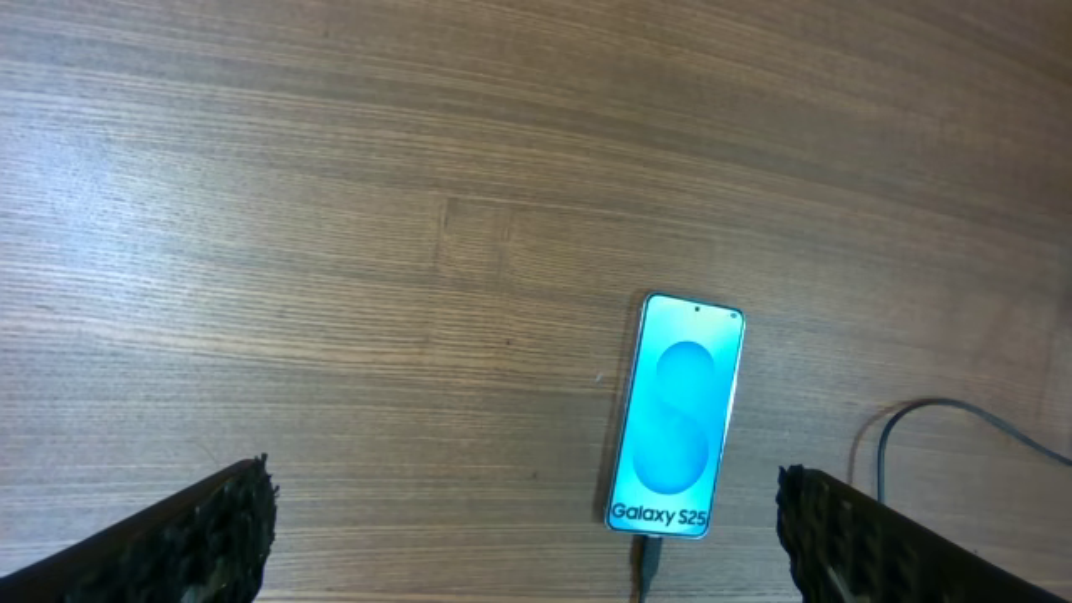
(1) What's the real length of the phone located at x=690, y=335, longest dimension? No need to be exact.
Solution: ~14 centimeters
